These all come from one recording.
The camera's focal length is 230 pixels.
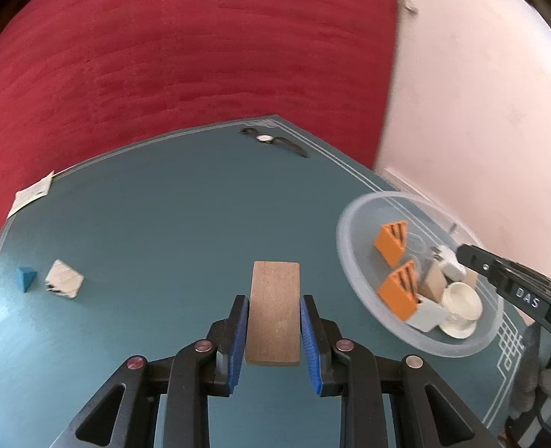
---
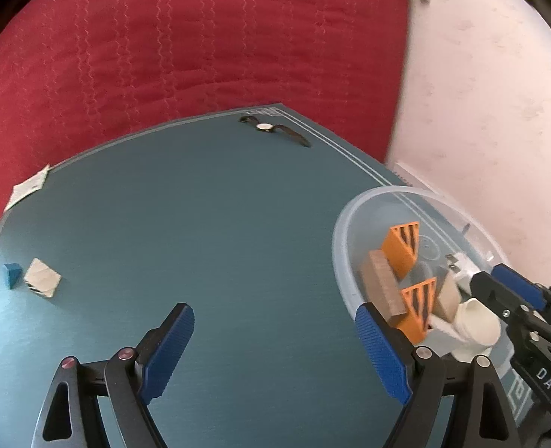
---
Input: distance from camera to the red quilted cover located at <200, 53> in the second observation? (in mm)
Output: 412
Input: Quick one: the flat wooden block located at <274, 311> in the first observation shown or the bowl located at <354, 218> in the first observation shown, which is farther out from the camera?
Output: bowl
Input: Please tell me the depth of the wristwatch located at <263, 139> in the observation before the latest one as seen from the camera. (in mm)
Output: 459
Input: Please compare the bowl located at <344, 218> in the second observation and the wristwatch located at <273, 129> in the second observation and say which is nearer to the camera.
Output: bowl
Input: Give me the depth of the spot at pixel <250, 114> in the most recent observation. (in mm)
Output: 502
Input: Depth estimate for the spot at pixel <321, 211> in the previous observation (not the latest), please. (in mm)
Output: 300
